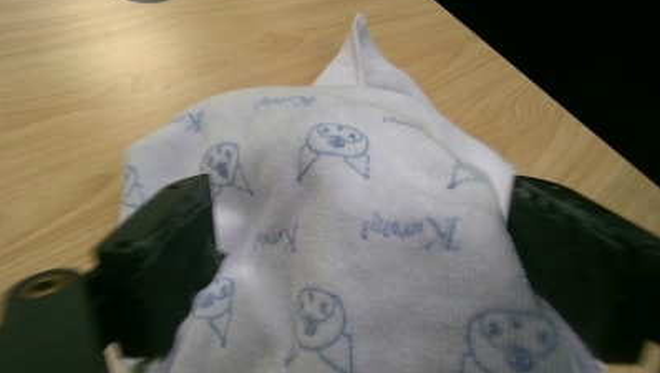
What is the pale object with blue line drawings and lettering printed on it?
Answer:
It is a piece of cloth, which appears to be a towel.
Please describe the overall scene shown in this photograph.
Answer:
A white cloth printed with blue cartoon faces and lettering is bunched up between two dark gripper fingers. Behind it is a light wood-grain surface, and the upper right corner of the view is black.
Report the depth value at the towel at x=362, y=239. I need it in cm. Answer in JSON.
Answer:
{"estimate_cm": 9.2}
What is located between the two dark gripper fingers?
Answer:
The printed white cloth.
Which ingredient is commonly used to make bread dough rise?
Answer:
Yeast.
